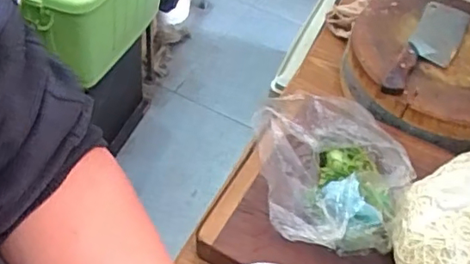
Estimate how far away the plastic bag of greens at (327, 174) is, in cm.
68.4
